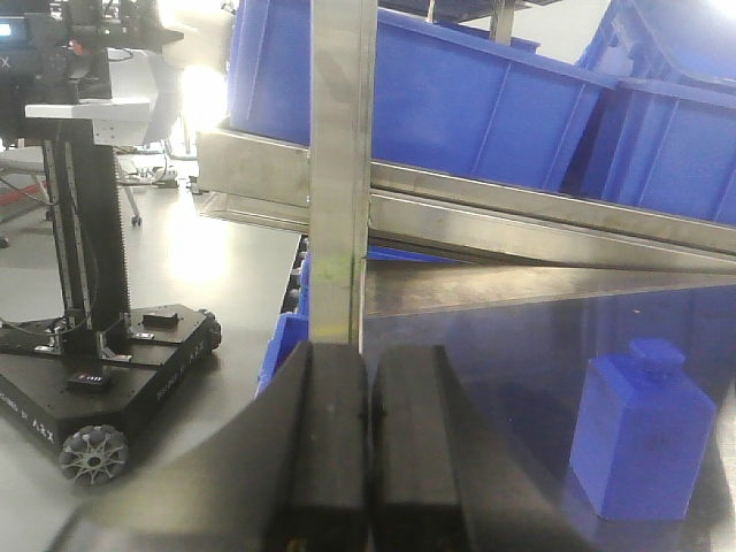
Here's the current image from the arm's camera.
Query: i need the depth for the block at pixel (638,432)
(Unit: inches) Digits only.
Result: 10.4
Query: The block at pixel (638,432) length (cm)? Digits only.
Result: 9.0
